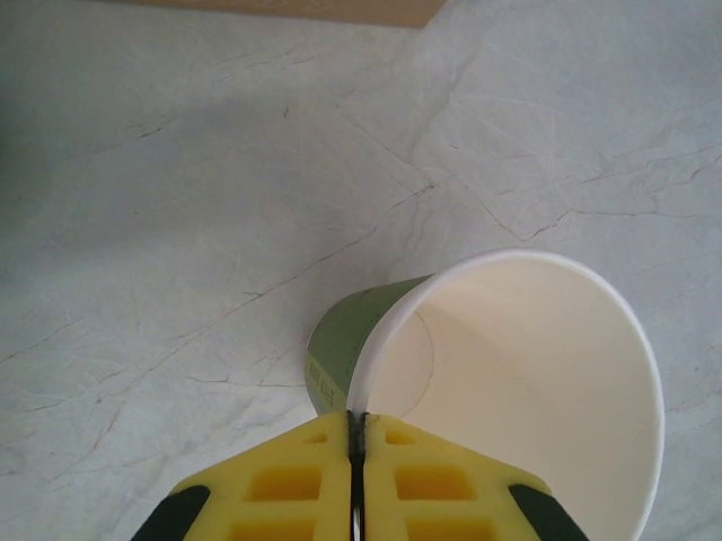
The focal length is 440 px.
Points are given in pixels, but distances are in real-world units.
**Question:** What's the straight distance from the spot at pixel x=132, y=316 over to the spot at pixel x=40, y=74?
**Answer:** 9.9cm

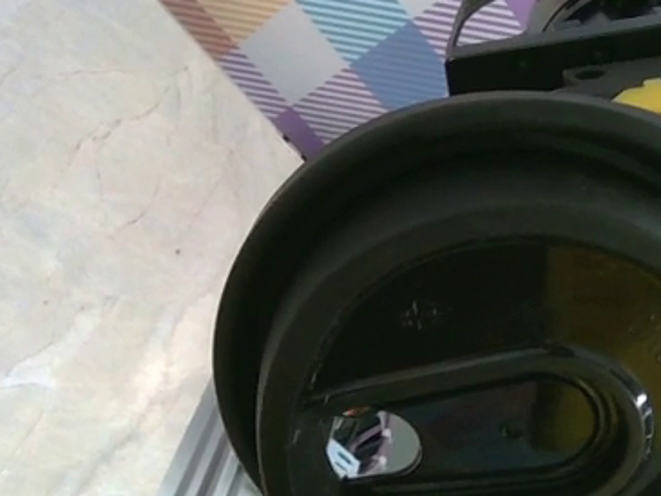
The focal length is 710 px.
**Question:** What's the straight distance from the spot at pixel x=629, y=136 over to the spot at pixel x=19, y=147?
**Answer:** 50.4cm

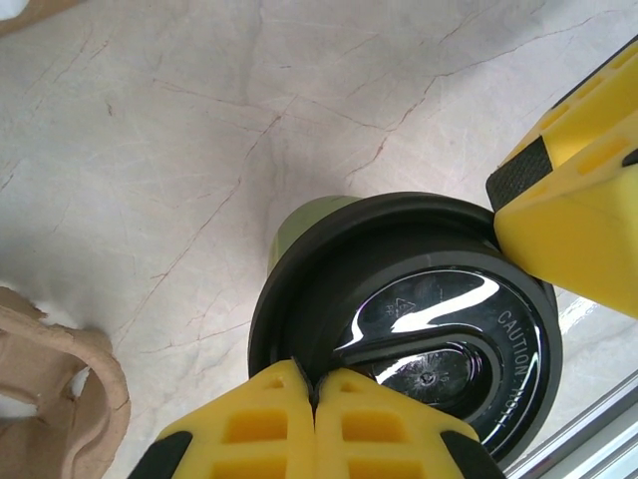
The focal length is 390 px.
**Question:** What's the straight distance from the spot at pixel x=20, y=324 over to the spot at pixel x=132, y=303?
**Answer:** 6.0cm

